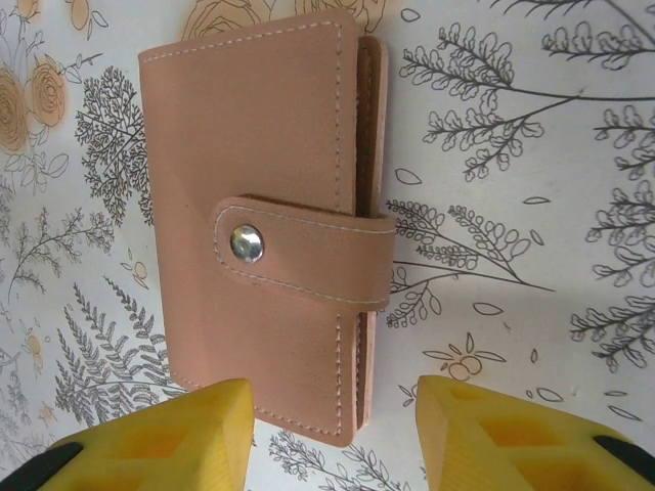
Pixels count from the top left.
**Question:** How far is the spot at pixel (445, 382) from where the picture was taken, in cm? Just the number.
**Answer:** 8.5

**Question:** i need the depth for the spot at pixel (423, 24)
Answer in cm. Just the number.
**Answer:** 9.0

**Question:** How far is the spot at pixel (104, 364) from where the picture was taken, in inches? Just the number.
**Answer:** 7.6

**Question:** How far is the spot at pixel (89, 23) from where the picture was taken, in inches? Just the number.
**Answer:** 5.9

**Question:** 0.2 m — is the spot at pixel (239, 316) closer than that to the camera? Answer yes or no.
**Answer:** yes

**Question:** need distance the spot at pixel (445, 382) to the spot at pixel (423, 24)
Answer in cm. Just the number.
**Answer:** 8.0

